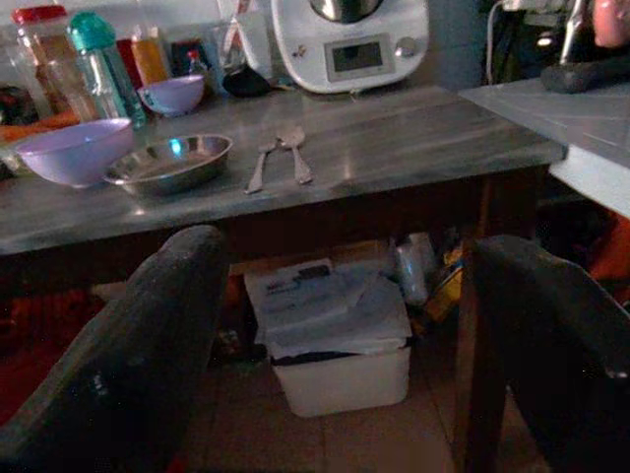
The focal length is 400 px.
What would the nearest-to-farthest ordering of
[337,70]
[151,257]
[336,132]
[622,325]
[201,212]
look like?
[622,325] → [151,257] → [201,212] → [336,132] → [337,70]

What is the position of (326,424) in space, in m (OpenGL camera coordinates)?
(0.030, -0.469, -0.968)

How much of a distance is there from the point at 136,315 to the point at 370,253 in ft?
3.160

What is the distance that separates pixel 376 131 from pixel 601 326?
0.494m

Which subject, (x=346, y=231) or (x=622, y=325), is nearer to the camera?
(x=622, y=325)

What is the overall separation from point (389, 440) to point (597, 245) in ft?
2.045

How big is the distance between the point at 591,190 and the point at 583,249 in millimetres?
579

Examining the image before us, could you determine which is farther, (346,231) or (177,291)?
(346,231)

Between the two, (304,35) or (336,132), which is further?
(304,35)

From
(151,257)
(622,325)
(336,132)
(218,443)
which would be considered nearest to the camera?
(622,325)

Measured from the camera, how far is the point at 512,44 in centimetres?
83.8

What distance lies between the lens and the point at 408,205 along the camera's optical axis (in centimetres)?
42.0

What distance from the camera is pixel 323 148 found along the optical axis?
0.506 m

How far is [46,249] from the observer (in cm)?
42.1

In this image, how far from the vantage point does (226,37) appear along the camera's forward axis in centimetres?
91.6

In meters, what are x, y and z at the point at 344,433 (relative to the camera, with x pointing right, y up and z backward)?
(0.071, -0.477, -0.940)

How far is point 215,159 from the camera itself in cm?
44.8

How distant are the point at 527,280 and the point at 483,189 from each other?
37.4cm

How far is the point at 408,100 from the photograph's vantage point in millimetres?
657

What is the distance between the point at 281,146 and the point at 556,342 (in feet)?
1.596

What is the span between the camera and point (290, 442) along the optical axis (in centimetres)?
94.0

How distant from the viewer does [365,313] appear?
0.910 m

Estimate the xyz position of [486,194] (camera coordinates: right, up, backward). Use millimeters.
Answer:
(184, 38, -425)
